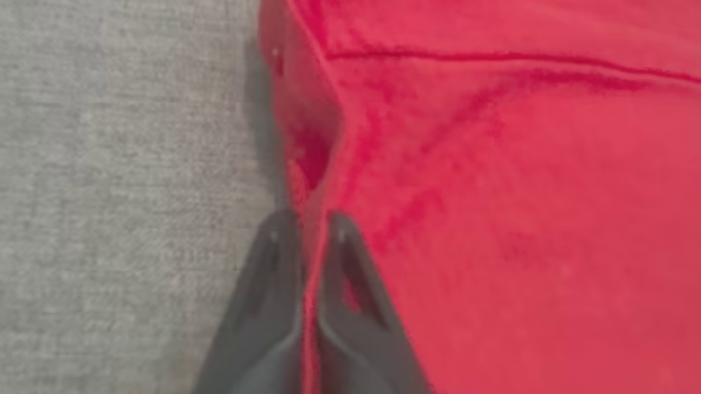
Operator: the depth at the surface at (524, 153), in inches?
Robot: It's roughly 4.7 inches from the lens.
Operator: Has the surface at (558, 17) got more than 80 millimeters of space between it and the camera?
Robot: Yes
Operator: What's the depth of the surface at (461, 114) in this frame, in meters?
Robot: Close to 0.120 meters.
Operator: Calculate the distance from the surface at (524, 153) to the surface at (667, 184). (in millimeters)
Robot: approx 30 millimeters
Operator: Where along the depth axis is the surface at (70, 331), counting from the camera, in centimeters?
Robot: 9.3 centimeters from the camera.
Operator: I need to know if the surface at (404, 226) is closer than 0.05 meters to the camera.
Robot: No
